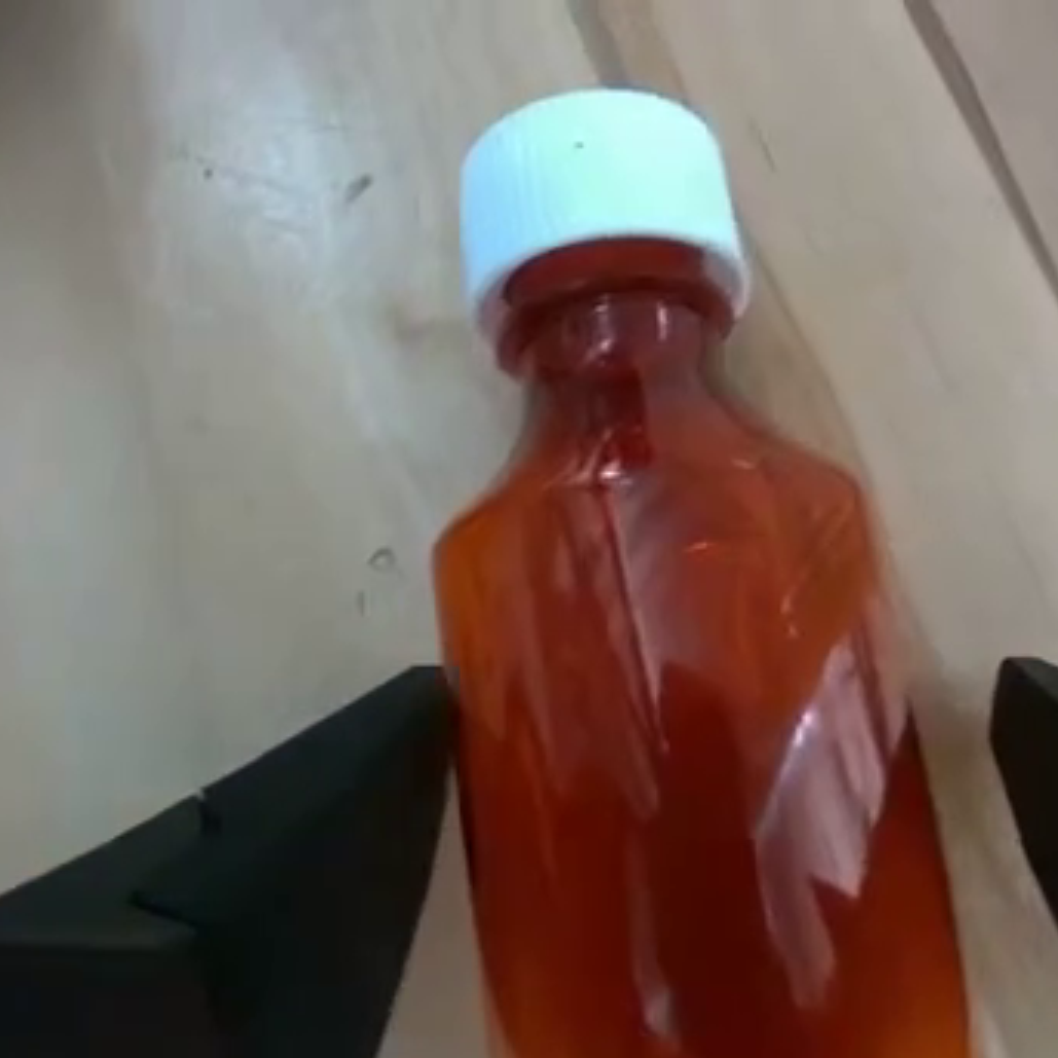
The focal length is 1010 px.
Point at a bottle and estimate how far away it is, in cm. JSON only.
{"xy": [707, 865], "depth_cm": 8.3}
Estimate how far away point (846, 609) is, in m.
0.094
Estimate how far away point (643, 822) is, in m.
0.083
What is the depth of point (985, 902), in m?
0.111
